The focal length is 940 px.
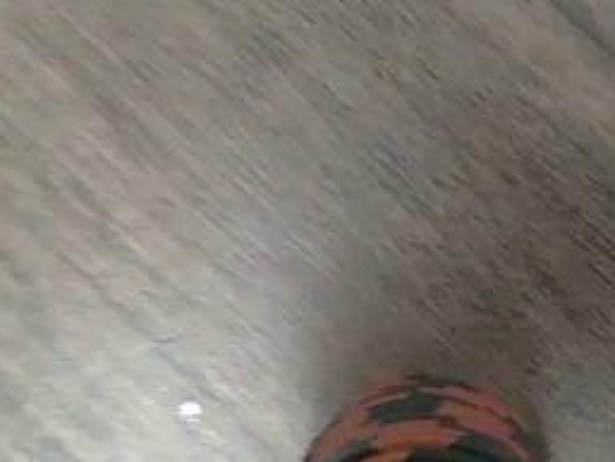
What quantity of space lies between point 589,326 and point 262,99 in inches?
2.58

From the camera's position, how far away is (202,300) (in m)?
0.160

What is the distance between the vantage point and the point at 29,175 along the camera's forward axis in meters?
0.164

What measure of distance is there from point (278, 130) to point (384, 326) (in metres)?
0.037

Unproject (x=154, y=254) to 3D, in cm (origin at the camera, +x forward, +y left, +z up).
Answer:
(16.1, 2.6, -0.4)

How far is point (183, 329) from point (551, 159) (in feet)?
0.222

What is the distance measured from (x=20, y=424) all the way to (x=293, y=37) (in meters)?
0.083

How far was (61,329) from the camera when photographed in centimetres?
16.4

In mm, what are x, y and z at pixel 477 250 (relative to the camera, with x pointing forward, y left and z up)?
(152, -28, -3)

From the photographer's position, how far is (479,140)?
151mm

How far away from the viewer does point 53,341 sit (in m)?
0.165

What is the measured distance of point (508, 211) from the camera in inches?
5.93

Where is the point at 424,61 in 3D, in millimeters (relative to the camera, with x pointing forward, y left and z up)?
(152, -19, 27)

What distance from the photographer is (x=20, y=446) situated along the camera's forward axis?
0.546ft

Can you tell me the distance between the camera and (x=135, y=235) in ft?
0.529

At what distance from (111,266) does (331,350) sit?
0.133 ft

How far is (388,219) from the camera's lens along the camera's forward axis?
0.505 ft
